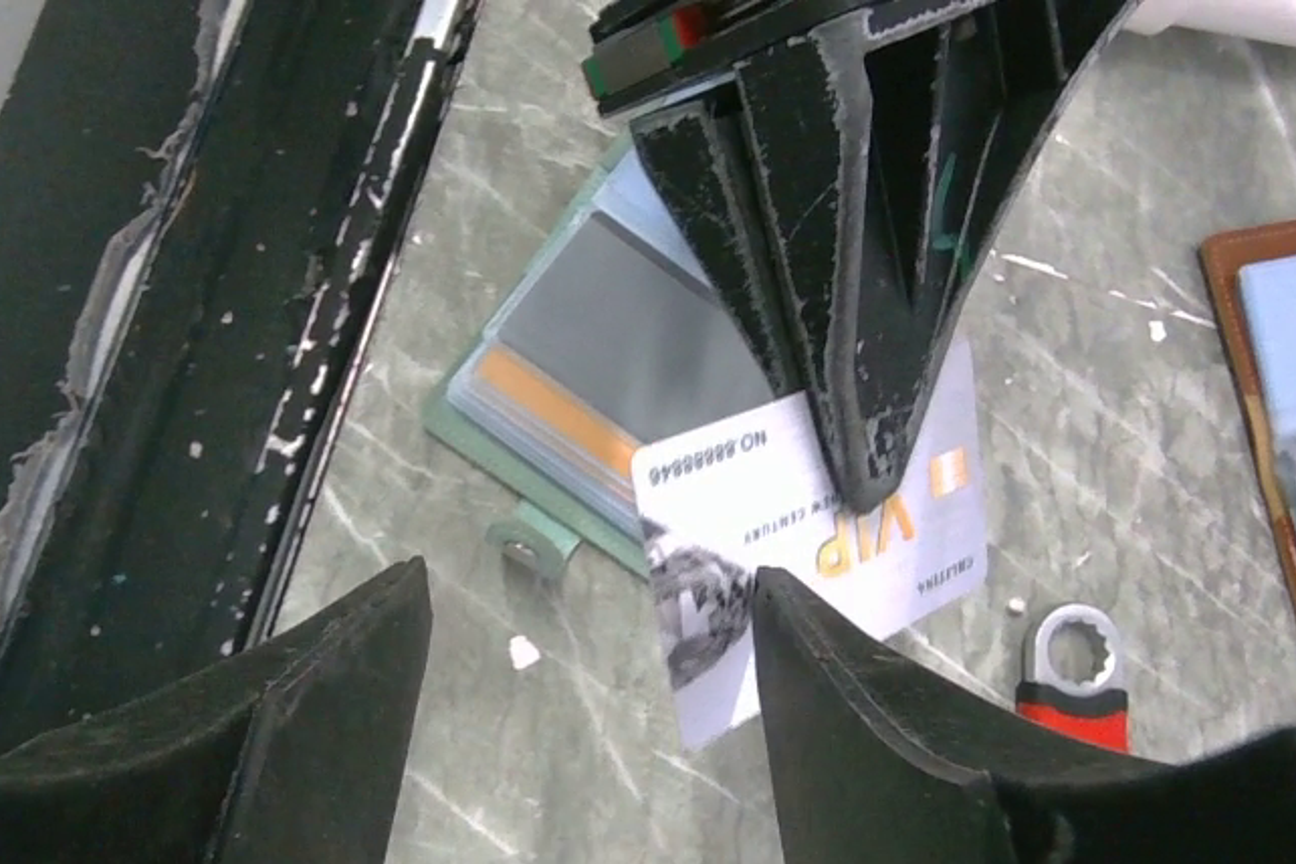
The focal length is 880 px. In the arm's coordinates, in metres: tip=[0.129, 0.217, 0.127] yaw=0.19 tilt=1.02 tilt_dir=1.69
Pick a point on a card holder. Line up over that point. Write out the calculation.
Card holder: at (1230, 251)
Spot straight below the gripper: (554, 598)
Offset right in the image ≈ 0.233 m
Offset up in the image ≈ 0.121 m
Image right, in the arm's axes = (cos(yaw), sin(yaw)) = (cos(0.19), sin(0.19)) = (0.982, 0.189)
Image up, in the arm's axes = (-sin(yaw), cos(yaw)) = (-0.189, 0.982)
Move = offset right × image right + offset up × image up = 0.233 × (0.982, 0.189) + 0.121 × (-0.189, 0.982) = (0.206, 0.163) m
Target = tip + move = (0.129, 0.217) + (0.206, 0.163) = (0.335, 0.380) m
Distance to move = √(0.206² + 0.163²) = 0.263 m
Lined up to begin with (within 0.02 m)? 0.263 ≥ 0.02, so no
